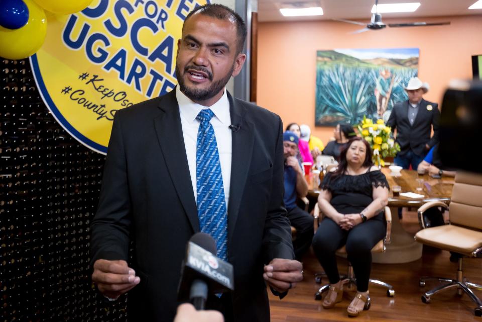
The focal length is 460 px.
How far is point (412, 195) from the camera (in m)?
4.234
